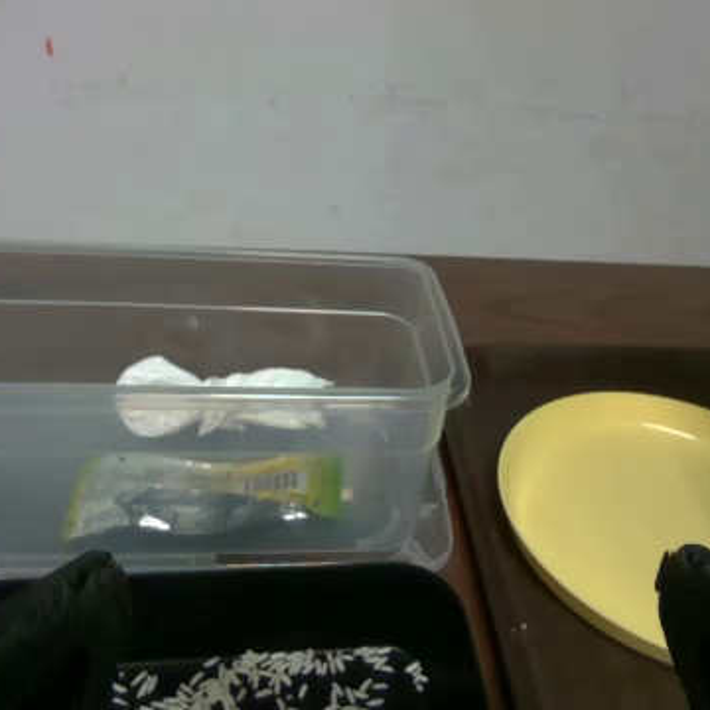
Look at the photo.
Seen from the wrist camera, the pale-yellow plate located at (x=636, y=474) is offset from the fingertips by 13.9cm to the right.
Relative to the camera, the pale-yellow plate sits at a depth of 36.1cm.
